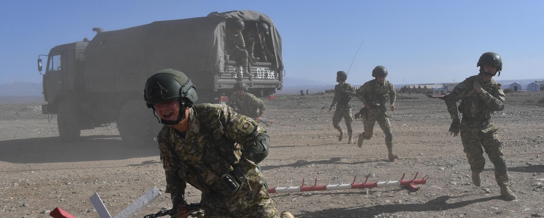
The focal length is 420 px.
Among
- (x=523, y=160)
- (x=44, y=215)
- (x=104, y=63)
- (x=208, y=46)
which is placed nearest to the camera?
(x=44, y=215)

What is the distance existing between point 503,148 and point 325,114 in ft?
31.6

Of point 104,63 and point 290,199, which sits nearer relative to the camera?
point 290,199

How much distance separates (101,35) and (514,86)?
3714cm

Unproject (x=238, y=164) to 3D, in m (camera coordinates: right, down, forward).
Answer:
(-0.19, 0.32, 2.40)

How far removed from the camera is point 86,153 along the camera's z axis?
968 cm

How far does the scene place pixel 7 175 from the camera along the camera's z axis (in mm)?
7195

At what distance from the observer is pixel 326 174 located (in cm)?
657

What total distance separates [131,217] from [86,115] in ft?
31.4

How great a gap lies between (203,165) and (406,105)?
67.9ft

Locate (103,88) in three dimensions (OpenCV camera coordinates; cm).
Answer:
(-411, -49, 1023)

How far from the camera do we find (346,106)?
1020 cm

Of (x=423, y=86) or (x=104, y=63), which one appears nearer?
(x=104, y=63)

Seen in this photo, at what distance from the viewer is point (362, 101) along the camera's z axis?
8164 millimetres

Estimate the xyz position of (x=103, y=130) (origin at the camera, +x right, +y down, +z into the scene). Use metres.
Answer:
(-5.76, 0.74, 14.34)

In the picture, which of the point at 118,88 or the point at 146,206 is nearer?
the point at 146,206

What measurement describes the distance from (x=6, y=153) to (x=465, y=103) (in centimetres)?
970

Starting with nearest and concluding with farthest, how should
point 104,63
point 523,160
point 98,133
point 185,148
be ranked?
1. point 185,148
2. point 523,160
3. point 104,63
4. point 98,133

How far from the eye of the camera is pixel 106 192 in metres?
5.84

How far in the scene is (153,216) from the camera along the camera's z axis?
2.40 m

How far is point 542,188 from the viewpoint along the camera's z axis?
5461 mm

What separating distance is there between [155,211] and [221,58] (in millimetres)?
4352

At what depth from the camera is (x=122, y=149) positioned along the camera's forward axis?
10.0 meters
